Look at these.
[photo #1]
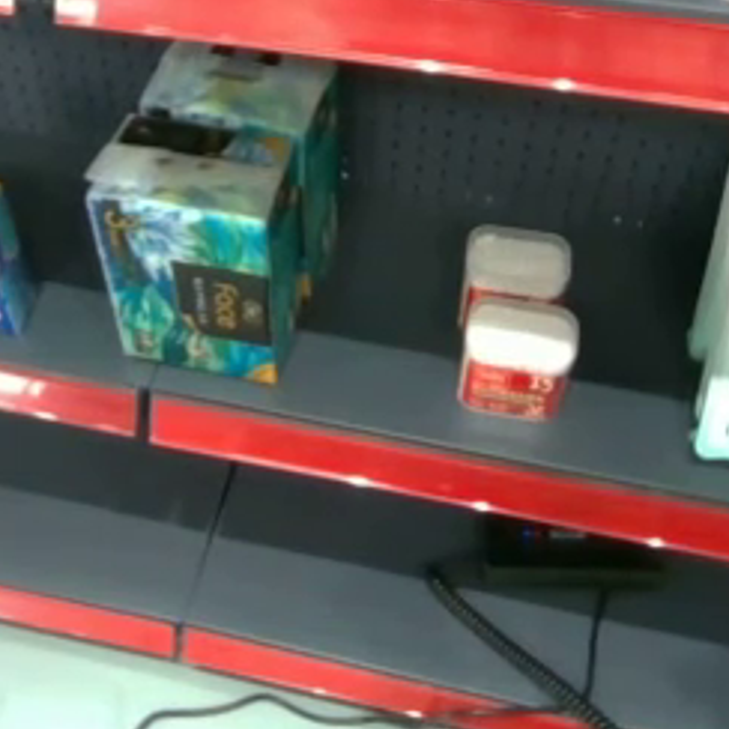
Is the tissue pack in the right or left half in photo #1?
Left.
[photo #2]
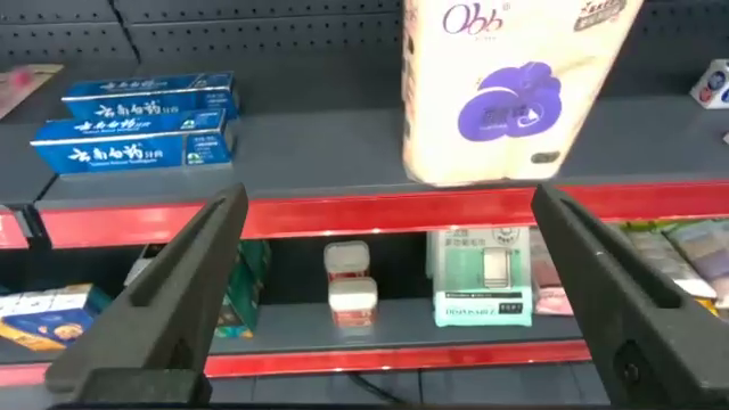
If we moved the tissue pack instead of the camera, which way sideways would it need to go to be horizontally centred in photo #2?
Left.
